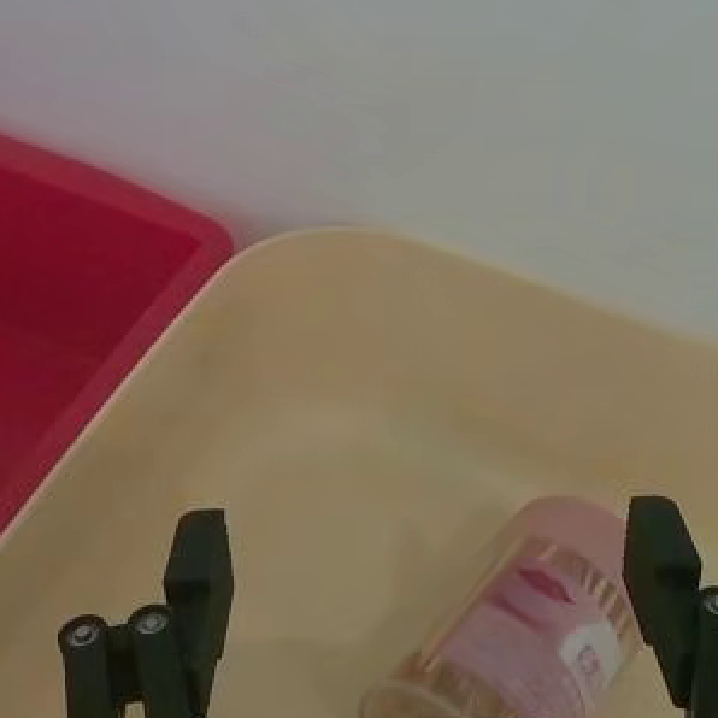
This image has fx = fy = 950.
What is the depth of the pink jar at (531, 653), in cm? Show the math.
Real size ≈ 4.1 cm
Edges: (464, 598), (596, 707)
Size in pixels = √((596 − 464)² + (707 − 598)²) = 171 px
Depth = focal length × real size / size in pixels = 950 × 4.1 / 171 = 22.8 cm
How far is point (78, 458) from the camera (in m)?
0.205
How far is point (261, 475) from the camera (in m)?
0.301
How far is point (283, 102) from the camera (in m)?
0.282
